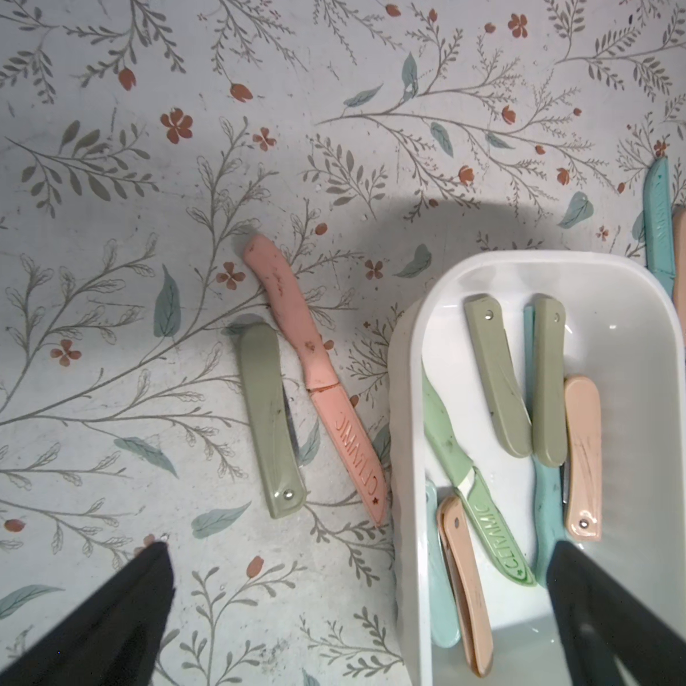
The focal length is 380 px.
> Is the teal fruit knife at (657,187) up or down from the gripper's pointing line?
up
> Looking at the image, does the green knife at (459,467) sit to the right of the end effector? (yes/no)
yes
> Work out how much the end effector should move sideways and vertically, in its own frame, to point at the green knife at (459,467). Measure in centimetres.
6 centimetres right, 8 centimetres down
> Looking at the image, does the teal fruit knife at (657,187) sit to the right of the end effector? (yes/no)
yes
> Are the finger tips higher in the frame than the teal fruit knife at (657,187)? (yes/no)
no
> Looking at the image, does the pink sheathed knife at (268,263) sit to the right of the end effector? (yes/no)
no
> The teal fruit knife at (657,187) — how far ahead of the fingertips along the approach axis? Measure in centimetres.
approx. 24 centimetres
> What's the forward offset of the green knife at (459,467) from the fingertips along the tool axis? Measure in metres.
approx. 0.12 metres
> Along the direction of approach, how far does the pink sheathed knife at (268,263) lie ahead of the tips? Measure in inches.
approx. 5 inches
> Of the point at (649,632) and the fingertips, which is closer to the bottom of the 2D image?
the point at (649,632)
